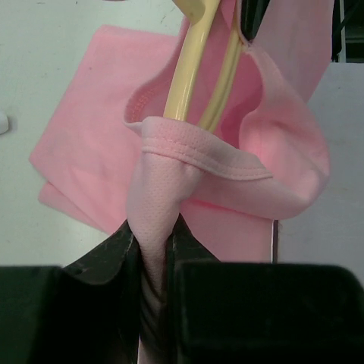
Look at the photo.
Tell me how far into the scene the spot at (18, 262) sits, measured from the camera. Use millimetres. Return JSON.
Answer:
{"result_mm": 430}
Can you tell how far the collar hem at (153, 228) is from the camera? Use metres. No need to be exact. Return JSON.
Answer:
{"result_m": 0.11}
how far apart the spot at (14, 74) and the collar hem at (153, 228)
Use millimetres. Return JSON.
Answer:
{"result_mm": 518}
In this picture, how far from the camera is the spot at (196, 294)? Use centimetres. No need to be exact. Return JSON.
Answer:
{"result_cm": 4}
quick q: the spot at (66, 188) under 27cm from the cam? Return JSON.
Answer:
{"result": false}
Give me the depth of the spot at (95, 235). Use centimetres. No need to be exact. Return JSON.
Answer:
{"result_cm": 43}
